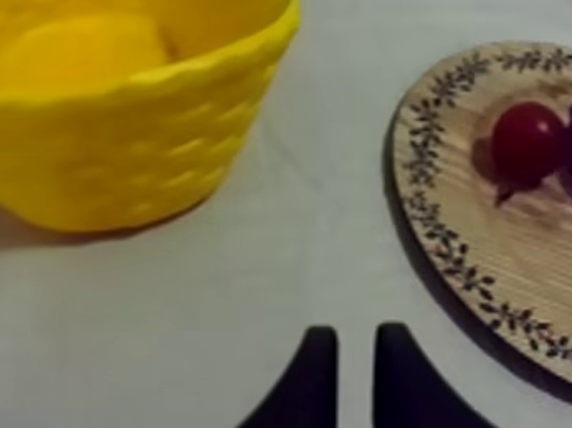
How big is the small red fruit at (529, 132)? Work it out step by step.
Real size ≈ 5.3 cm
Opposite edges: (529, 103), (529, 185)
Size in the image = 185 − 103 = 82 px
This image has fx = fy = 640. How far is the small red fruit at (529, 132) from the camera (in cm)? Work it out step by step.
Distance from the camera = focal length × real size / size in the image = 640 × 5.3 / 82 = 41.4 cm
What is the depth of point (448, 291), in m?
0.347
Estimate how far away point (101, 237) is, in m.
0.327
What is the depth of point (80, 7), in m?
0.433
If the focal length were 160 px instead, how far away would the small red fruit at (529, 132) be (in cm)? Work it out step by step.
Distance from the camera = focal length × real size / size in the image = 160 × 5.3 / 82 = 10.3 cm
